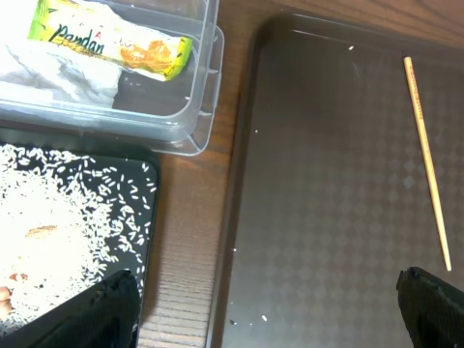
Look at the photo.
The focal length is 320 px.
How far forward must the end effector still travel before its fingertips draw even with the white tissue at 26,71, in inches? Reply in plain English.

Along the gripper's pointing direction, the white tissue at 26,71 lies ahead of the fingertips by 8.3 inches.

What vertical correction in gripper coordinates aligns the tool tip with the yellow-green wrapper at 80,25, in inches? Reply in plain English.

The gripper's vertical error to the yellow-green wrapper at 80,25, expressed in its own frame, is 2.7 inches up.

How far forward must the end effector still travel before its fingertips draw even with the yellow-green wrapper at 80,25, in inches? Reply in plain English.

Along the gripper's pointing direction, the yellow-green wrapper at 80,25 lies ahead of the fingertips by 9.7 inches.

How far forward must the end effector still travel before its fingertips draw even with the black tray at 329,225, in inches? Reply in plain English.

Along the gripper's pointing direction, the black tray at 329,225 lies ahead of the fingertips by 7.8 inches.

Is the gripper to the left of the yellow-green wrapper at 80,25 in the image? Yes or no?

no

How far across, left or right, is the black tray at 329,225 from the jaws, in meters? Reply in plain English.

Laterally, the black tray at 329,225 lies away from the gripper tips by 0.065 meters to the right.

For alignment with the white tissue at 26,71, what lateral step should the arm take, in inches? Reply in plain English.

The lateral move that lines the hand up with the white tissue at 26,71 is 8.2 inches to the left.

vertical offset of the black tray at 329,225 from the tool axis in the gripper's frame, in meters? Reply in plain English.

The TCP, moving up or down in the gripper's frame to center on the black tray at 329,225, needs to go 0.118 meters down.

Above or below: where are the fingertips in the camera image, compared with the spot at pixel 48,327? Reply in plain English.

The fingertips appear above the spot at pixel 48,327 in the camera image.

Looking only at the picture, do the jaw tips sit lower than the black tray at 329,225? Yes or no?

Yes.

